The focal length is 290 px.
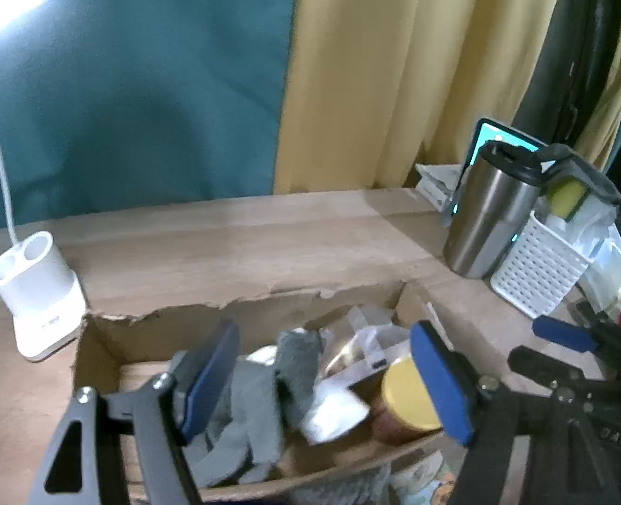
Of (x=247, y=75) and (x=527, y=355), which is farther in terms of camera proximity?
(x=247, y=75)

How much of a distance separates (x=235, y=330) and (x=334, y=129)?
317mm

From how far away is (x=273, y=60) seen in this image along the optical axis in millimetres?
270

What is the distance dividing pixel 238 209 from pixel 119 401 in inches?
13.23

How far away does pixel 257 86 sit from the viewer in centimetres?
28.9

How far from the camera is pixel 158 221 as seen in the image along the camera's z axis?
34.2 centimetres

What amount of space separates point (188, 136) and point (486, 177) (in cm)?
34.4

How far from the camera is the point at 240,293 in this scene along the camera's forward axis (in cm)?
27.9

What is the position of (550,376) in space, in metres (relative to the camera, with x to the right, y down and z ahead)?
(0.139, 0.074, 0.111)

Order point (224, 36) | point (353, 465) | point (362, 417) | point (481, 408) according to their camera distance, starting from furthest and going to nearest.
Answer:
point (224, 36)
point (362, 417)
point (353, 465)
point (481, 408)

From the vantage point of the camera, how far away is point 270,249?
33.1 cm

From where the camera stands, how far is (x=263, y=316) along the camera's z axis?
7.85 inches

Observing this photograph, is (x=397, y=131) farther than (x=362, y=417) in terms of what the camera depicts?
Yes

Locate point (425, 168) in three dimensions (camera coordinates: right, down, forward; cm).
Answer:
(19.8, -14.6, 45.2)

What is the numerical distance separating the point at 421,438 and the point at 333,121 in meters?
0.353

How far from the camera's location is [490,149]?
0.808ft

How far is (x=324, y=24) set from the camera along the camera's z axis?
241 mm

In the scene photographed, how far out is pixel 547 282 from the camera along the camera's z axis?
9.67 inches

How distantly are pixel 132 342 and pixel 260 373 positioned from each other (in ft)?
0.355

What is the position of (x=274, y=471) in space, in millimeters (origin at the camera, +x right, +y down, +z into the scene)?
(-27, 152, 155)

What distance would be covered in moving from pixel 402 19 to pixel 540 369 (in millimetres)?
362

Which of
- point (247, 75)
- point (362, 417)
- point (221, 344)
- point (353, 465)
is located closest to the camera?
point (221, 344)

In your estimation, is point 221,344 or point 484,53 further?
point 484,53
